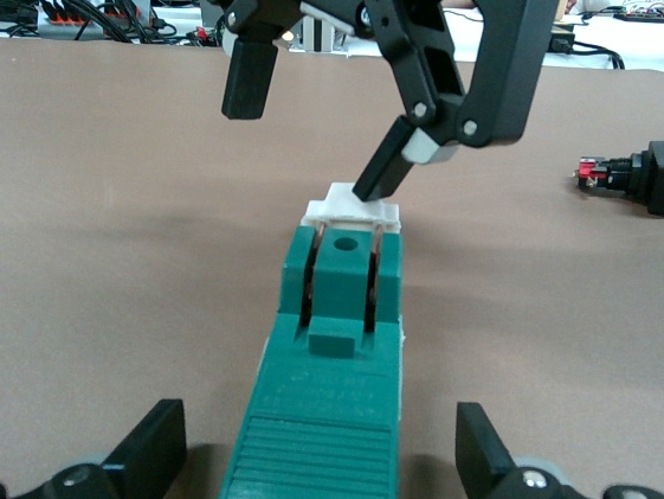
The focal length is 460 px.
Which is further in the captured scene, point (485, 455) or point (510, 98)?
point (510, 98)

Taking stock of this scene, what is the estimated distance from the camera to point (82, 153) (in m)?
0.343

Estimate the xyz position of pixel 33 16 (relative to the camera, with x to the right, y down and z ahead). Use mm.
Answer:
(-477, -373, 754)

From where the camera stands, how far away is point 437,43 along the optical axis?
0.169 m

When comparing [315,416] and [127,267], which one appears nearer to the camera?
[315,416]

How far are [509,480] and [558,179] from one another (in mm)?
278

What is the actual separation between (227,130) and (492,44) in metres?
0.283

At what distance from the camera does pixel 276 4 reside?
0.672 feet

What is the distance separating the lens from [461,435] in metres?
0.140

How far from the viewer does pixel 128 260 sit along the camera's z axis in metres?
0.236

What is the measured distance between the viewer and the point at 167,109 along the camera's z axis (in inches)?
16.86

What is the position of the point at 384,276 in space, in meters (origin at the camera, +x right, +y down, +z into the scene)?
(0.017, 0.009, 0.152)

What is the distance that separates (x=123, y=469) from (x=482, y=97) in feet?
0.488

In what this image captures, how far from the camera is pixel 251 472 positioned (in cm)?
11.4

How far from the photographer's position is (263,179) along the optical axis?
0.316 metres

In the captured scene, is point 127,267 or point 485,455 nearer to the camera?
point 485,455

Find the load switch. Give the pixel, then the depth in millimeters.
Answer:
[336, 356], 143 millimeters

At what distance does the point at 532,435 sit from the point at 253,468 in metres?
0.100
